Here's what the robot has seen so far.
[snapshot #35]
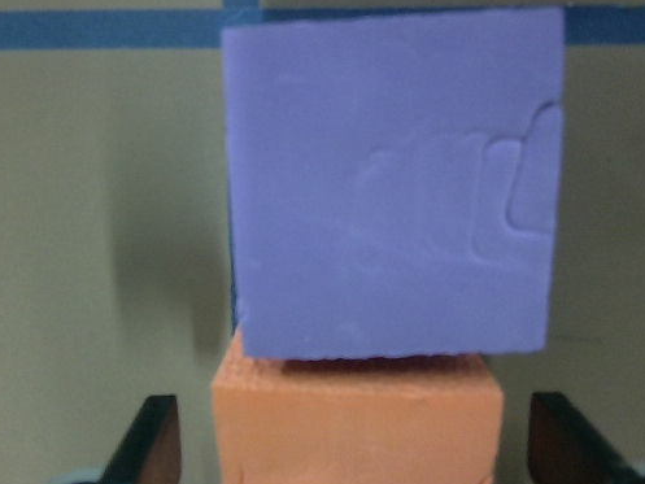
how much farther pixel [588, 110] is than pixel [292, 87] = 0.058 metres
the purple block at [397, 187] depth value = 0.111 metres
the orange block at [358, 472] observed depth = 0.124 metres
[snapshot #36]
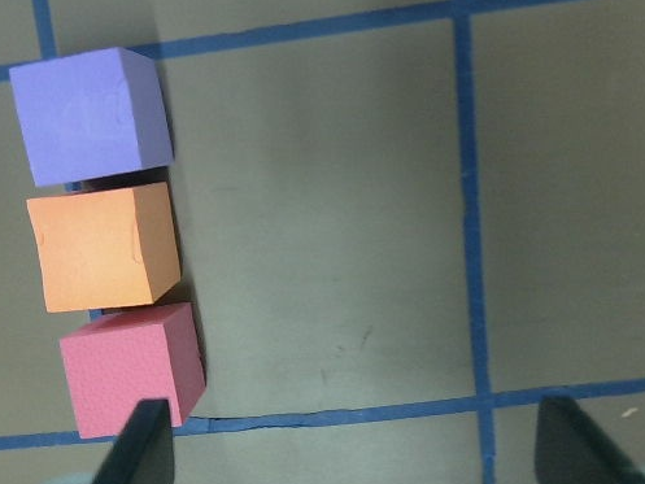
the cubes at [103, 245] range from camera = 0.318 metres
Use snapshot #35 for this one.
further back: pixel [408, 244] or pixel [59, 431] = pixel [59, 431]
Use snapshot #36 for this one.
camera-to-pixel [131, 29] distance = 0.356 metres
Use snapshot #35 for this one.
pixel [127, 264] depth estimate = 0.177 metres
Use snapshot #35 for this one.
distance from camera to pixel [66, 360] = 0.183 metres
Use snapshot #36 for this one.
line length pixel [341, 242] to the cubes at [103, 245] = 0.138 metres
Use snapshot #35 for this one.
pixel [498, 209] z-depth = 0.111 metres
